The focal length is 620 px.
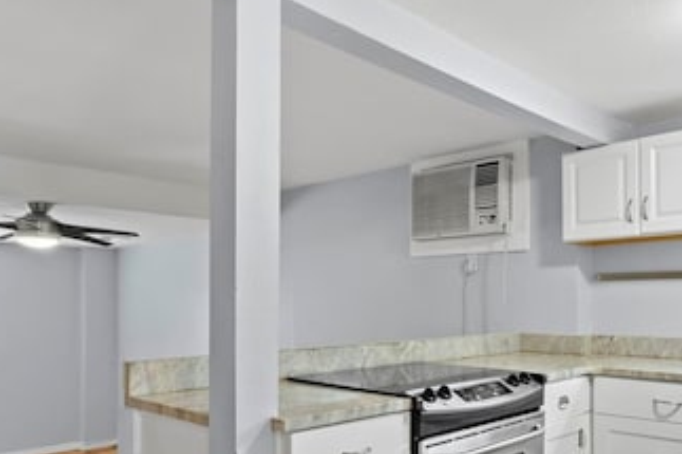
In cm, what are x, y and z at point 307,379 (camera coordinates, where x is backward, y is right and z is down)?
(-219, -12, 56)

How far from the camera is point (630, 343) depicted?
318 cm

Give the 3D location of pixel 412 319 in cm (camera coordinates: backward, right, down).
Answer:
(-413, 49, 64)

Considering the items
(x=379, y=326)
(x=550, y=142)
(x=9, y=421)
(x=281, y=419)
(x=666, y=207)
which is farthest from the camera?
(x=9, y=421)

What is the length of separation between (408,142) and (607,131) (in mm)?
1099

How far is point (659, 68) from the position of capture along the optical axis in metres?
2.58

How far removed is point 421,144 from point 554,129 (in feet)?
3.31

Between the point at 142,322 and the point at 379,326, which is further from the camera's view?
the point at 142,322

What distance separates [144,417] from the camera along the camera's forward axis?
1.73 meters

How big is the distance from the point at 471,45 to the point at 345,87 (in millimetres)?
677

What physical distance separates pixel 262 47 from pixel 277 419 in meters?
0.93

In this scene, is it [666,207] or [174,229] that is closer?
[666,207]

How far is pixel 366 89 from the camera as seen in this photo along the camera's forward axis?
2850 millimetres

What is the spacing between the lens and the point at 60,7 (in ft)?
6.68

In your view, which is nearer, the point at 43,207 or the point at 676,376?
the point at 676,376

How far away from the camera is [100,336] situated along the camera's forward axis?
6.07m

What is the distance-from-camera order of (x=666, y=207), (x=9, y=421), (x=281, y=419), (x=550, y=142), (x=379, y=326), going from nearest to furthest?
(x=281, y=419), (x=666, y=207), (x=550, y=142), (x=379, y=326), (x=9, y=421)

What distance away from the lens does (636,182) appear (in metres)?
2.97

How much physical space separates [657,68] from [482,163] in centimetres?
130

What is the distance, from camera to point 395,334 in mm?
4249

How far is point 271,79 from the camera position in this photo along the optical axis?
1619 mm

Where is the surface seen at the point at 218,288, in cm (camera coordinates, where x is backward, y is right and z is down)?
(-152, -30, 16)

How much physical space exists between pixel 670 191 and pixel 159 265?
4613mm
